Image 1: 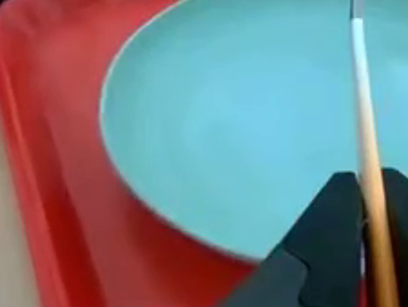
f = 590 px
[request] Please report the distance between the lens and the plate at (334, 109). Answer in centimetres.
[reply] 33.3 cm
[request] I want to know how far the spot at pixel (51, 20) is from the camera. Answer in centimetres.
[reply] 41.4 cm
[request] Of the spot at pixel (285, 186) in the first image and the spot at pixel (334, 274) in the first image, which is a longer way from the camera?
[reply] The spot at pixel (285, 186) in the first image
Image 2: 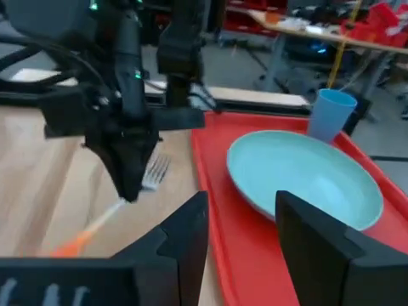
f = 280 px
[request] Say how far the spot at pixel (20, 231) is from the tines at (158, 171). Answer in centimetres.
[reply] 19.1 cm
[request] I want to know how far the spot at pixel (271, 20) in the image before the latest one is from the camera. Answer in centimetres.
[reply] 37.4 cm
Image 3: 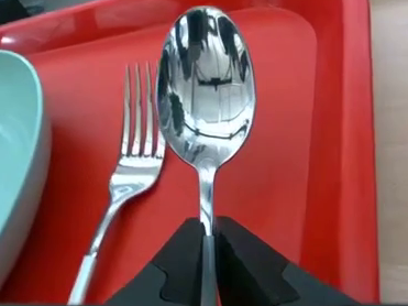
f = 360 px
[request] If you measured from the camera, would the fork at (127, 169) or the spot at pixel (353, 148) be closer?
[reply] The spot at pixel (353, 148)
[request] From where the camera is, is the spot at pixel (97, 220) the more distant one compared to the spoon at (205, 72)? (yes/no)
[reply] Yes
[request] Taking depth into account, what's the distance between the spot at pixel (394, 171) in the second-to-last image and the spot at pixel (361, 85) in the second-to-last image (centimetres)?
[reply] 140.5 cm
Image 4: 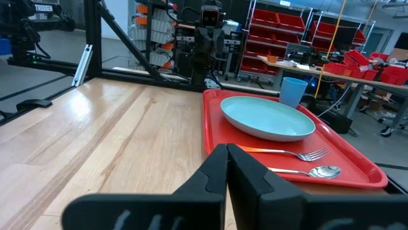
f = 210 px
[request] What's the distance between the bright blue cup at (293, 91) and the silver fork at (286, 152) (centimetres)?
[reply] 28.5 cm
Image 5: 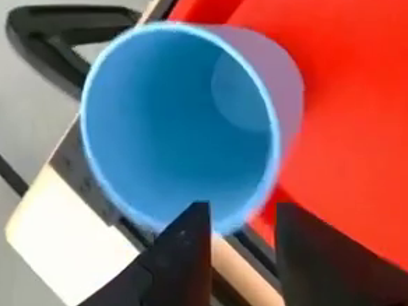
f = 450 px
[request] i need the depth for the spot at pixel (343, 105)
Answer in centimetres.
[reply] 23.8 cm
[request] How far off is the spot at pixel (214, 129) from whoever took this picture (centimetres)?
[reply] 25.7 cm
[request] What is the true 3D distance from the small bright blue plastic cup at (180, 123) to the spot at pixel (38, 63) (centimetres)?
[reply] 9.3 cm
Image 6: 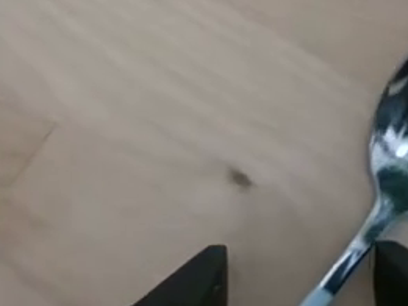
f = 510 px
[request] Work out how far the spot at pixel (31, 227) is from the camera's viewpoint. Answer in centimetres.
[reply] 11.6 cm
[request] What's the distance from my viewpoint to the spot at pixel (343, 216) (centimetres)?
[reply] 10.4 cm
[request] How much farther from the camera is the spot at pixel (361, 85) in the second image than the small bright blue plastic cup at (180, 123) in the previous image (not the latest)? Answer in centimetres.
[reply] 286.5 cm
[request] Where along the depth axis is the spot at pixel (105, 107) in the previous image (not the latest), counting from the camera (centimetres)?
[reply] 19.5 cm
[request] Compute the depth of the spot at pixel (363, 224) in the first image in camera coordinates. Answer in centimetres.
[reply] 8.2 cm
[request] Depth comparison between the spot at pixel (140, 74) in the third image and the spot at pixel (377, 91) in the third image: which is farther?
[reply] The spot at pixel (140, 74) in the third image
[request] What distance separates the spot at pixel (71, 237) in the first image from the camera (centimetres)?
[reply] 28.2 cm
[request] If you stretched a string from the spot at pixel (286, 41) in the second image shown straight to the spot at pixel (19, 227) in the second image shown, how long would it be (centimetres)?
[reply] 289.7 cm
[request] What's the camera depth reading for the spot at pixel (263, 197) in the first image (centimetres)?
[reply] 28.9 cm
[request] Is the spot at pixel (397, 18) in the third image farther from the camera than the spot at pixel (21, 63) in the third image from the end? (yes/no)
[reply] No
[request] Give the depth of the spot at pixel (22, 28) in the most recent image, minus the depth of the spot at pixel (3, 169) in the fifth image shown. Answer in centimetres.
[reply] -149.0 cm
